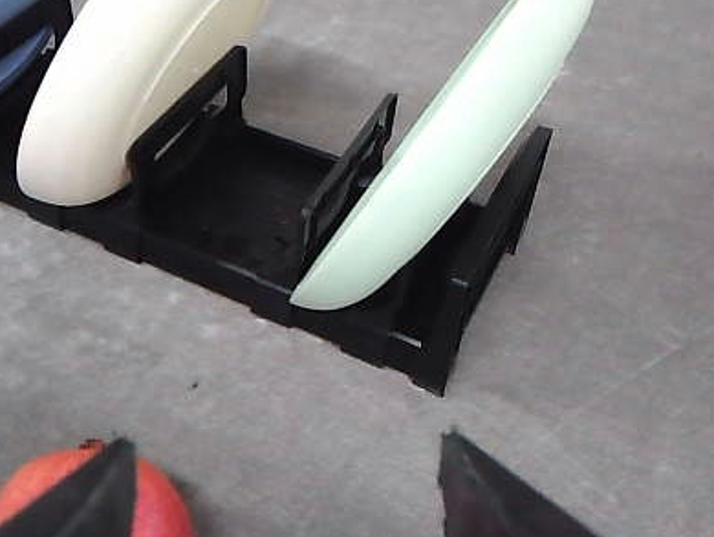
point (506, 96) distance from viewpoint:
284 millimetres
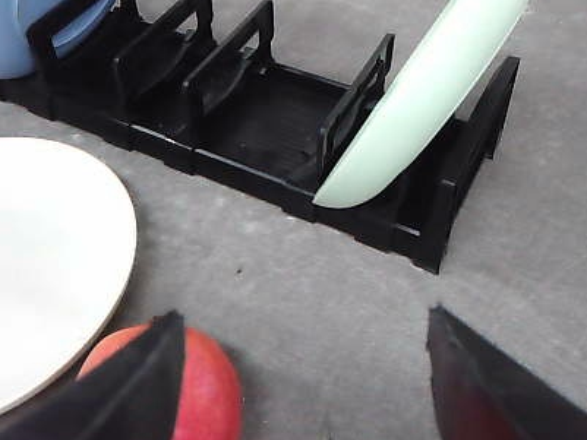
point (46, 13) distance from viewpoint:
435 millimetres
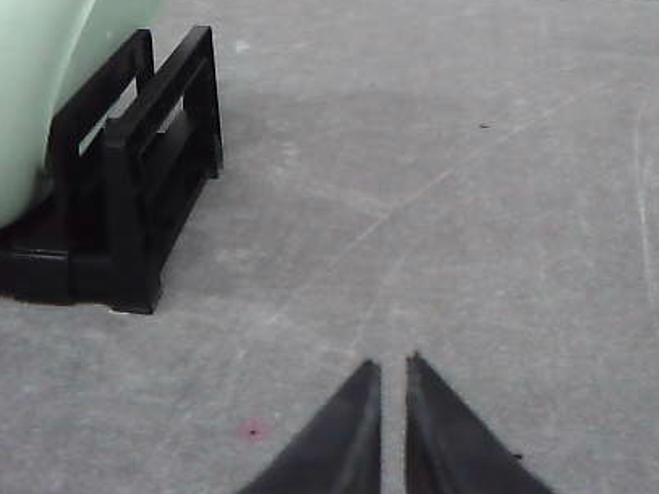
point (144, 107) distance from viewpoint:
279 millimetres
